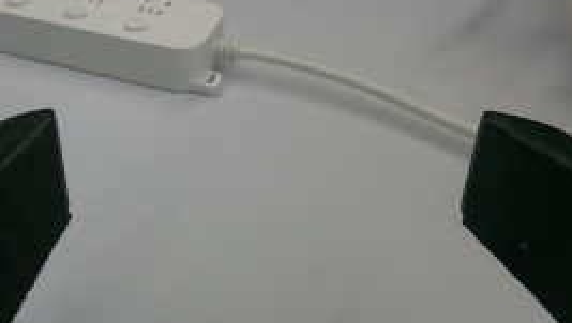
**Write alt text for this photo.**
Two dark gripper fingers frame a pale surface with an electrical device and its cable near the top.

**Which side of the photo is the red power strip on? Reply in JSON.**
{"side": "left", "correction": "the power strip is white, not red"}

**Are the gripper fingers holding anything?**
No, the gap is empty.

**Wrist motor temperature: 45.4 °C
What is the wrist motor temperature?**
The wrist motor temperature is 45.4 °C.

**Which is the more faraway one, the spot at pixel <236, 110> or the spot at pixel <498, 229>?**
The spot at pixel <236, 110>.

